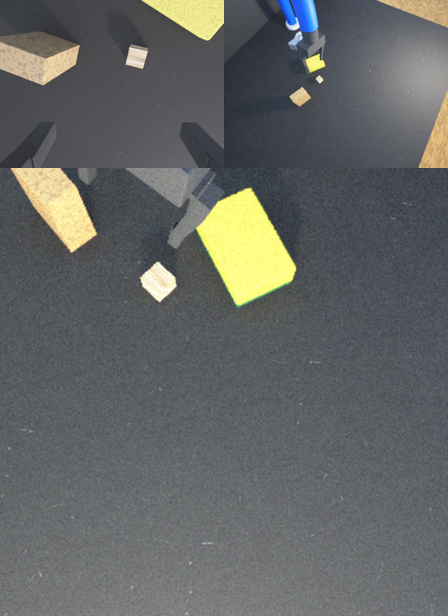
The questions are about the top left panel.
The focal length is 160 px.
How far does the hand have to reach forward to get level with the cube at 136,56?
About 0.140 m.
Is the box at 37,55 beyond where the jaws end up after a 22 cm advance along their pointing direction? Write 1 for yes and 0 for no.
0
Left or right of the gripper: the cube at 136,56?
Going by the photo, right.
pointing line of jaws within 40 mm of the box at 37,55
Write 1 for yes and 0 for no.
0
